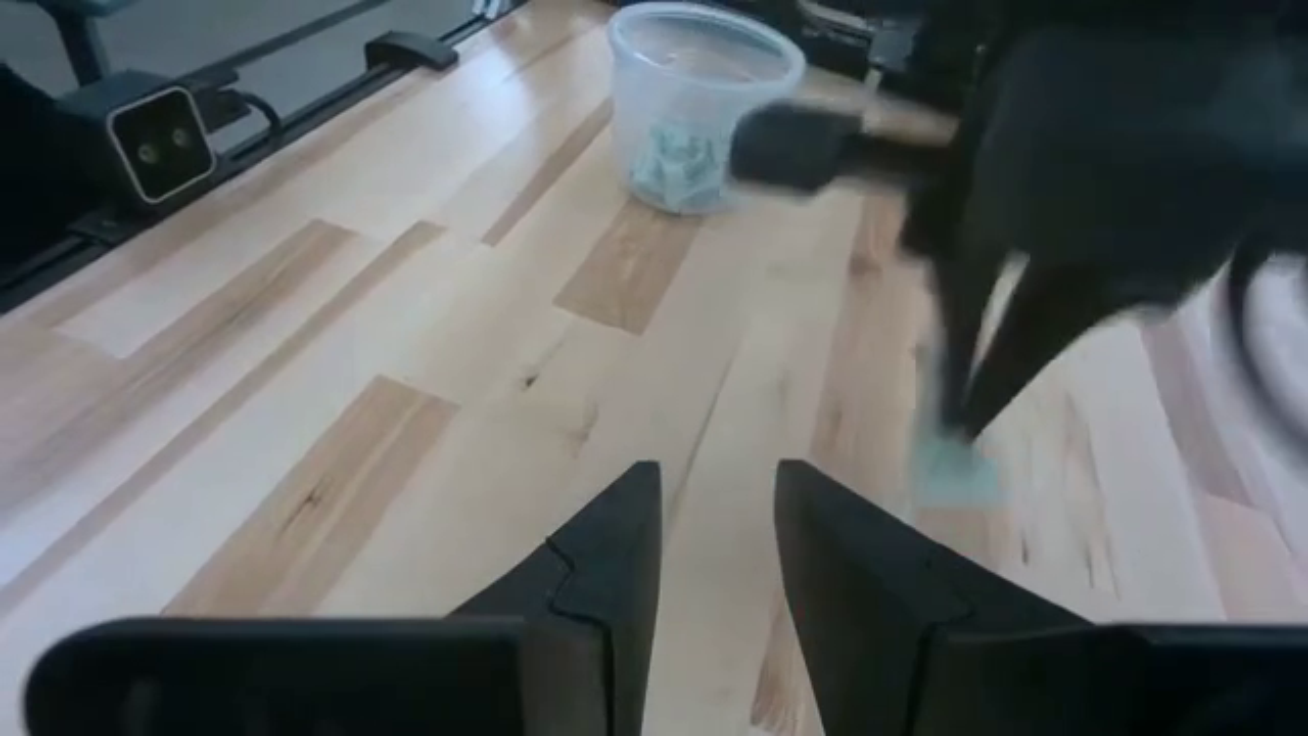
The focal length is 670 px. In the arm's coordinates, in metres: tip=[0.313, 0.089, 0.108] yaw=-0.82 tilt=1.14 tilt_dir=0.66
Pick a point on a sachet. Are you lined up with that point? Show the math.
Sachet: pixel (955, 475)
Spot straight below the gripper: (610, 722)
Offset right in the picture ≈ 0.146 m
Offset up in the picture ≈ 0.106 m
Picture right, in the arm's axes = (cos(yaw), sin(yaw)) = (cos(-0.82), sin(-0.82)) = (0.682, -0.731)
Picture up, in the arm's axes = (-sin(yaw), cos(yaw)) = (0.731, 0.682)
Move = offset right × picture right + offset up × picture up = 0.146 × (0.682, -0.731) + 0.106 × (0.731, 0.682) = (0.177, -0.034) m
Goal = tip + move = (0.313, 0.089) + (0.177, -0.034) = (0.490, 0.055) m
Length of the move = √(0.177² + (-0.034)²) = 0.180 m
Lined up (within 0.02 m)? 0.180 ≥ 0.02, so no
